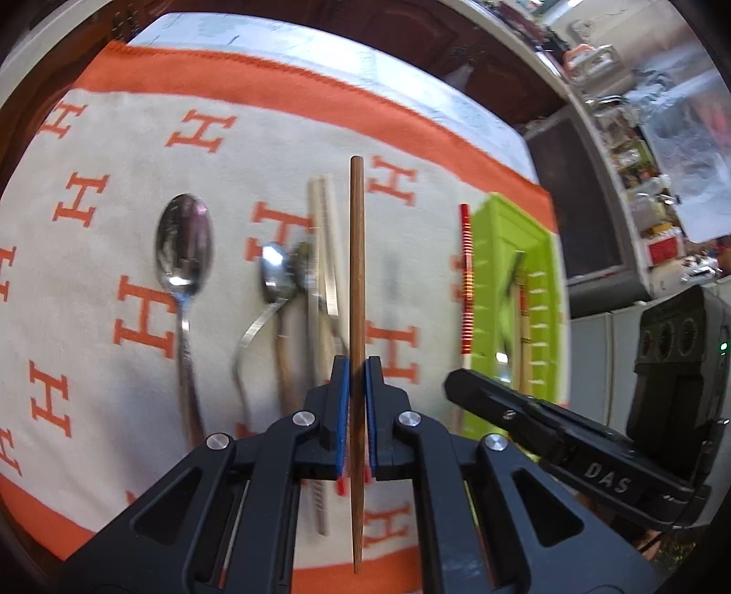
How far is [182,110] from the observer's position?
0.546ft

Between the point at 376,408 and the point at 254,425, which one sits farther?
the point at 254,425

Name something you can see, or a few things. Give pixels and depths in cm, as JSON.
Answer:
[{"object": "plain brown wooden chopstick", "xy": [357, 255], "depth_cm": 12.7}, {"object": "large steel spoon", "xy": [183, 255], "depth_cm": 14.1}]

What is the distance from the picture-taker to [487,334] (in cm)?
20.0

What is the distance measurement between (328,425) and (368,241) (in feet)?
0.512

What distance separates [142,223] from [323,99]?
194mm

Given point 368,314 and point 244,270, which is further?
point 368,314

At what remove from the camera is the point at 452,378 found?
13.4 cm

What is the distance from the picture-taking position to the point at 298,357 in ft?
0.562

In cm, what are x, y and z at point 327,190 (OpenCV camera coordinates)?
(-2.4, -7.4, 20.5)

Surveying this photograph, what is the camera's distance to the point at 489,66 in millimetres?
567

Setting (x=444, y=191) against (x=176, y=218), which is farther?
(x=444, y=191)

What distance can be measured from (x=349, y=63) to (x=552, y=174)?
718 mm

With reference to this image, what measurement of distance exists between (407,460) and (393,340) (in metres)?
0.137

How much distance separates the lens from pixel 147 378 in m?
0.128

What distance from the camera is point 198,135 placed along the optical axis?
0.170 metres

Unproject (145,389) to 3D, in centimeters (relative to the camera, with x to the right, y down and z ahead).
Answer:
(-12.9, 6.2, 12.6)

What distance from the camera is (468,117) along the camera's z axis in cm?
33.9
